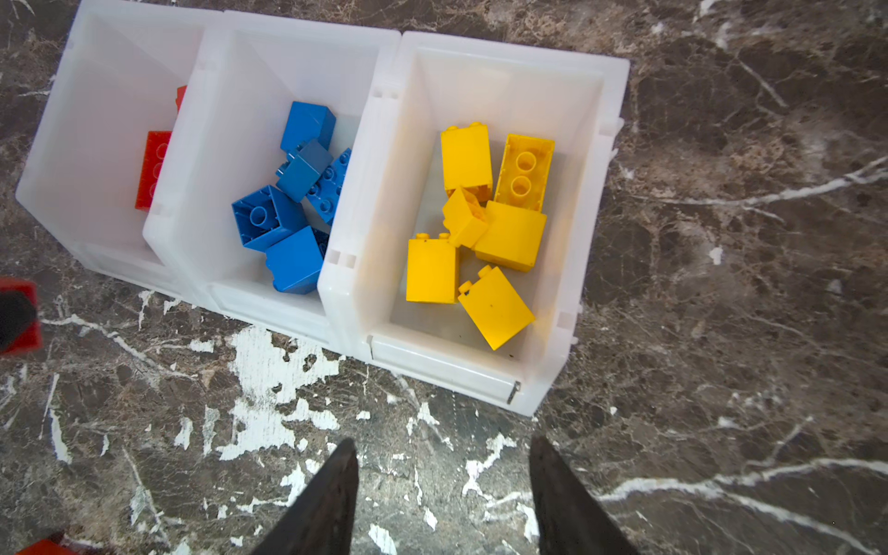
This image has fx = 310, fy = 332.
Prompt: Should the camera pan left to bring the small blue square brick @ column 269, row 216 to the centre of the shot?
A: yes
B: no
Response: A: yes

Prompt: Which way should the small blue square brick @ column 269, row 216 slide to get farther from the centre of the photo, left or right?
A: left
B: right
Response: A: left

